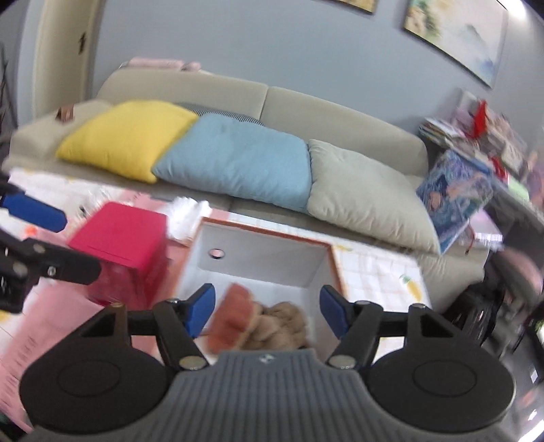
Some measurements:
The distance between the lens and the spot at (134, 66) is 115.2 cm.
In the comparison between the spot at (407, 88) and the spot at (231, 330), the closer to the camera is the spot at (231, 330).
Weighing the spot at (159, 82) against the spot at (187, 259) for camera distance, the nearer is the spot at (187, 259).
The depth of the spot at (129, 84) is 111.3 cm.
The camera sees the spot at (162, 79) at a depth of 113.4 cm.
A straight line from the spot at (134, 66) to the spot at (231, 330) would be 160.5 cm long.
